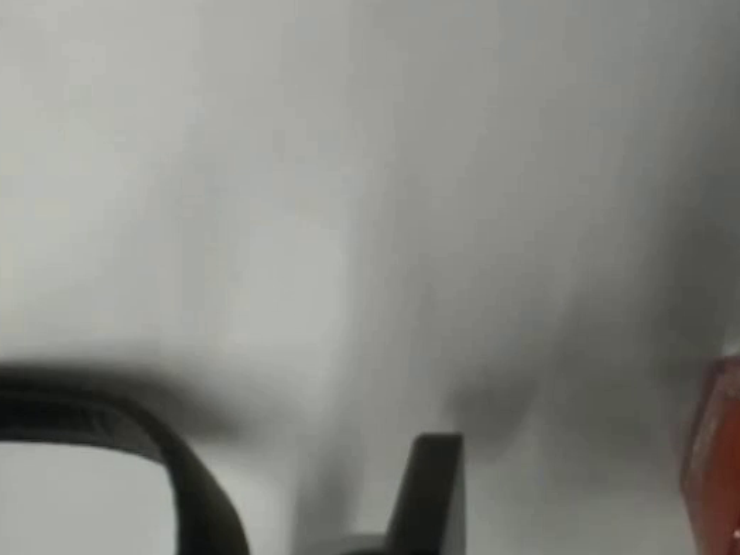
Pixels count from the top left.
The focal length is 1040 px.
Can you tell how far pixel (284, 27) is from the camera?
A. 11.0 centimetres
B. 16.7 centimetres
C. 25.3 centimetres
B
How far does the camera sit from pixel (555, 130)?
A. 1.6 centimetres
B. 3.5 centimetres
C. 16.3 centimetres
D. 7.5 centimetres
C
For this image, determine the depth of pixel (82, 23).
A. 2.7 centimetres
B. 9.3 centimetres
C. 5.0 centimetres
D. 17.3 centimetres
D
